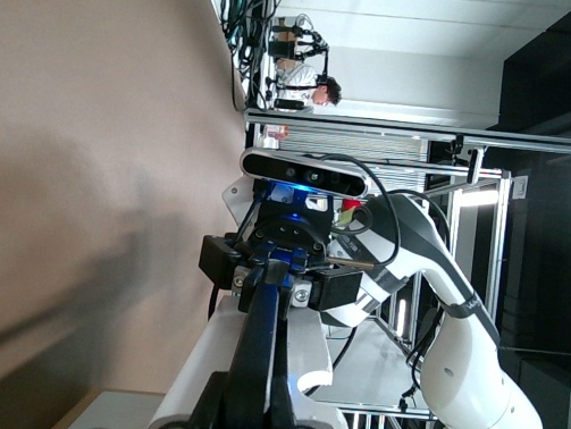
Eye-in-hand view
<question>Which one's nearer, the spot at pixel 156,49 or the spot at pixel 73,385?
(A) the spot at pixel 156,49
(B) the spot at pixel 73,385</question>
<answer>B</answer>
<question>Which one's nearer, the spot at pixel 69,15 or the spot at pixel 242,75?
(A) the spot at pixel 69,15
(B) the spot at pixel 242,75</question>
<answer>A</answer>
<question>Which one's nearer, the spot at pixel 44,261 or the spot at pixel 116,385?
(A) the spot at pixel 44,261
(B) the spot at pixel 116,385</question>
<answer>A</answer>
<question>For this image, determine the depth of the spot at pixel 110,39.
(A) 635 millimeters
(B) 372 millimeters</question>
<answer>B</answer>
<question>Can you measure the spot at pixel 110,39 to the spot at pixel 44,261?
(A) 396 millimeters
(B) 98 millimeters
(C) 197 millimeters</question>
<answer>C</answer>
